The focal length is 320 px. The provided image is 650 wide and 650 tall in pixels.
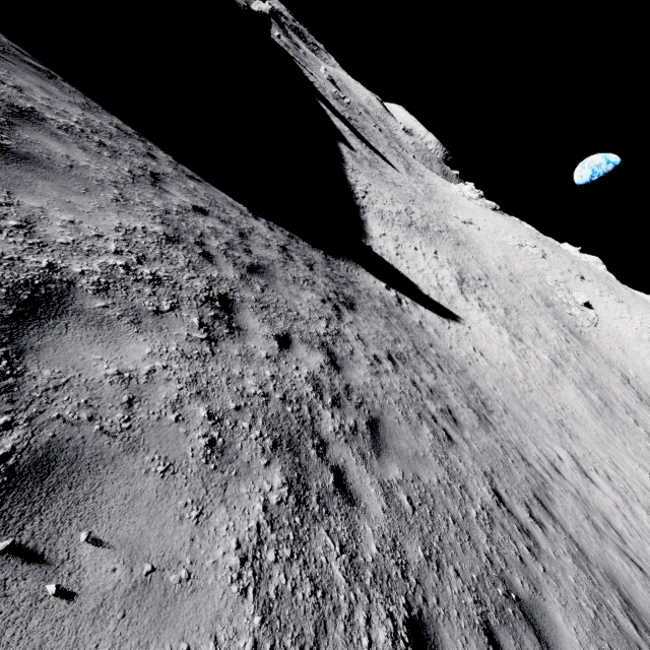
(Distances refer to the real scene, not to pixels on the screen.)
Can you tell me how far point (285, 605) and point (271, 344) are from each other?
3054 millimetres

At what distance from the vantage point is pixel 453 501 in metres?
4.64

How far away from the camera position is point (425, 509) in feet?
13.1

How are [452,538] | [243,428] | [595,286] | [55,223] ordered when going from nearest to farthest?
[243,428]
[55,223]
[452,538]
[595,286]

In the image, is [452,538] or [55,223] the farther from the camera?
[452,538]

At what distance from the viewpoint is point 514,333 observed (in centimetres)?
2623

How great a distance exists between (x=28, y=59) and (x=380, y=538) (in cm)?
1041

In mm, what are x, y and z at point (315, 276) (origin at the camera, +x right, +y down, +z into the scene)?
(-302, -1509, 10164)

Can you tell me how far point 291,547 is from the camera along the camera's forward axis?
94.0 inches

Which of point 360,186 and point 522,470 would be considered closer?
point 522,470

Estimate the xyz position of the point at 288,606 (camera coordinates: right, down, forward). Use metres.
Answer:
(-0.23, 1.79, 2.06)

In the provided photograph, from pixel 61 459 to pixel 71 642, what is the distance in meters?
0.86

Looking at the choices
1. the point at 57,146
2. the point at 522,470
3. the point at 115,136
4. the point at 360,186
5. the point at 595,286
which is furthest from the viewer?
the point at 595,286

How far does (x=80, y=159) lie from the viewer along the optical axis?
4.96 m

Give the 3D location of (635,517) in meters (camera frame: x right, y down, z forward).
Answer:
(10.46, 6.49, 10.95)

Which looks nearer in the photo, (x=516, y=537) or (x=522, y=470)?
(x=516, y=537)

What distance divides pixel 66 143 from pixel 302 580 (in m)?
6.58

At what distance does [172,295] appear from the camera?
3.88 metres

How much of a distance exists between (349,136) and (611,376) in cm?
4999

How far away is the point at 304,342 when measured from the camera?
555 cm

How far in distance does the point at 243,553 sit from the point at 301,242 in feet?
38.9

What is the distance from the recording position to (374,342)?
8.62 m

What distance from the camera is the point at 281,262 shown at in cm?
884
